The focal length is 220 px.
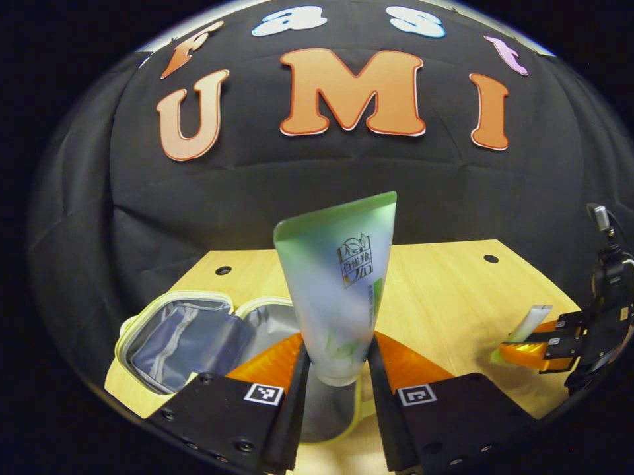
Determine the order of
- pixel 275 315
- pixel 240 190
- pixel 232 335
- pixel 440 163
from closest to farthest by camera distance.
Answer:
pixel 232 335 < pixel 275 315 < pixel 440 163 < pixel 240 190

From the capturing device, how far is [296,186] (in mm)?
584

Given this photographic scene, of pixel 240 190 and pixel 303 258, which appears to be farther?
pixel 240 190

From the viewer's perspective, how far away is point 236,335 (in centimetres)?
31.3

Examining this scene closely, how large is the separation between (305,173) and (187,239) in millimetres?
533

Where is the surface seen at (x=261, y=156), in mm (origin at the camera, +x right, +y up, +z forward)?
(-160, 256, 535)

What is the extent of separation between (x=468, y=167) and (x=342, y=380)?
0.69m

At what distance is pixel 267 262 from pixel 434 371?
625 mm

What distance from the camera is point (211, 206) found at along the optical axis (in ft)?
2.08

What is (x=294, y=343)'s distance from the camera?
0.12 meters

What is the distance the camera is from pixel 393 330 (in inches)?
14.04

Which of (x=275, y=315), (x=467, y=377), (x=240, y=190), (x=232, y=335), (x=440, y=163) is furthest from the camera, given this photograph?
(x=240, y=190)

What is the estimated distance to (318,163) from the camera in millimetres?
540

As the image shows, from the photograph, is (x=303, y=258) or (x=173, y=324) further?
(x=173, y=324)

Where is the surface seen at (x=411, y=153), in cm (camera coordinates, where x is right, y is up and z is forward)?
(25.1, 26.6, 49.6)

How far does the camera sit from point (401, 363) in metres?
0.09

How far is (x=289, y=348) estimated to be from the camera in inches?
4.51

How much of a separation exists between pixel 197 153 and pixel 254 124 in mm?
212

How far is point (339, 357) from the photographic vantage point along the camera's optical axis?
99 millimetres

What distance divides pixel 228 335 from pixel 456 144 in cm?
75.8

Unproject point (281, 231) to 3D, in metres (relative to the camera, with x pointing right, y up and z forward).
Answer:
(-0.011, 0.002, 0.064)

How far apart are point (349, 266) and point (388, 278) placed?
489 millimetres

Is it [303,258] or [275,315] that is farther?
[275,315]
